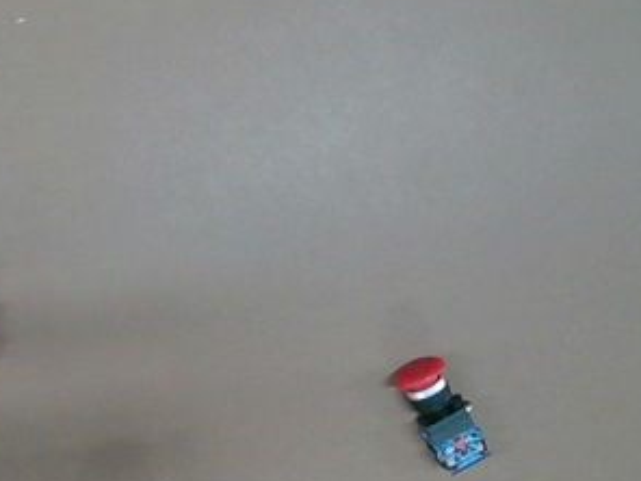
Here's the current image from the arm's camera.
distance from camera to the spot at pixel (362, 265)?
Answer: Approx. 0.625 m
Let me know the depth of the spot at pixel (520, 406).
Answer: Approx. 0.646 m
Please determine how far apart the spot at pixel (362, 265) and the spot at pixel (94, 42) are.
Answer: Approx. 0.253 m
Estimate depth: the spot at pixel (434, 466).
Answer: Approx. 0.639 m
